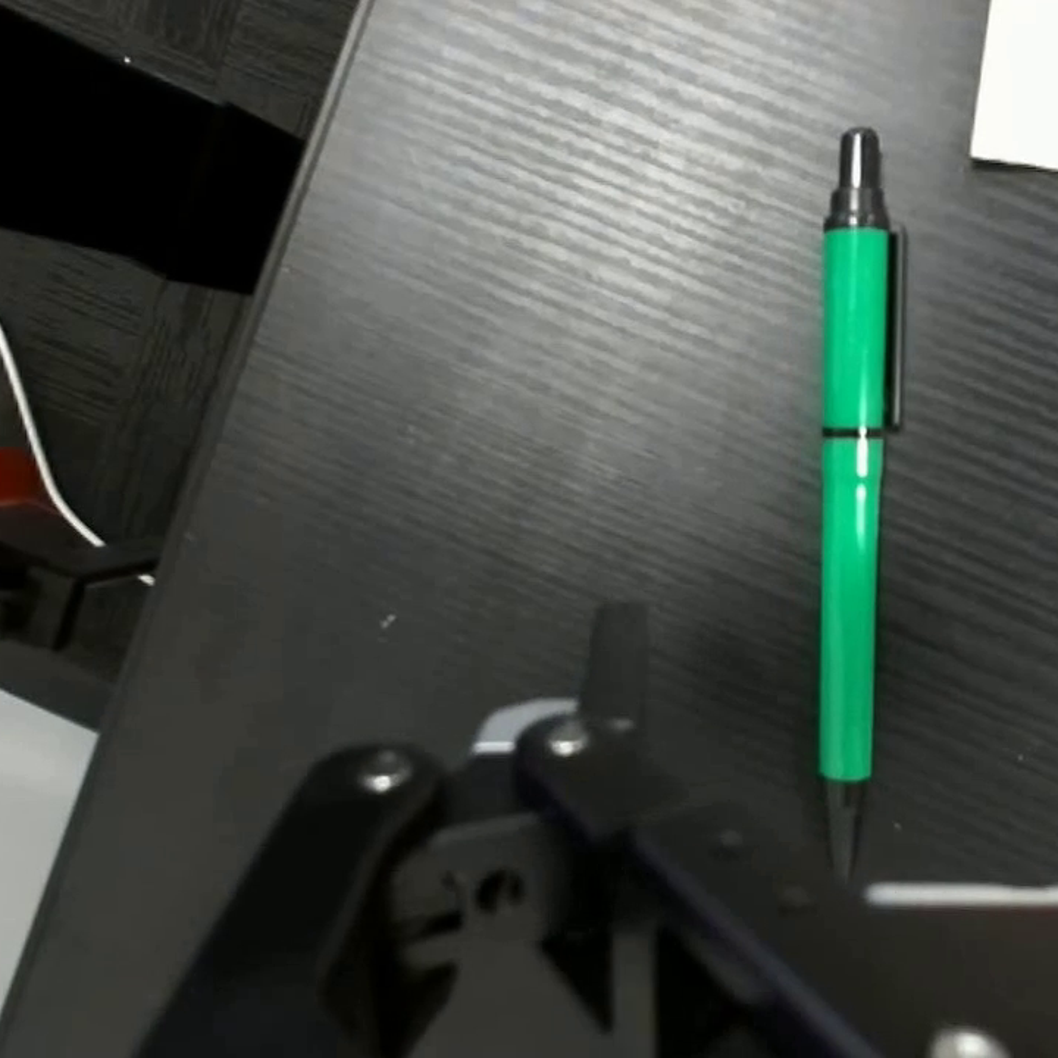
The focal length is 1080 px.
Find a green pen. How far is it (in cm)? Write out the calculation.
Position in the image: (863, 259)
Edge pixels: (859, 834), (865, 128)
Size in pixels = sqrt((865 - 859)**2 + (834 - 128)**2) = 706 px
Real size ~ 13.5 cm
Distance from the camera = focal length * real size / size in pixels = 1080 * 13.5 / 706 = 20.7 cm
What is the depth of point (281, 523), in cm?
22.0
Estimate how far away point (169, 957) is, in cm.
23.4
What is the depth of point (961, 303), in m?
0.202
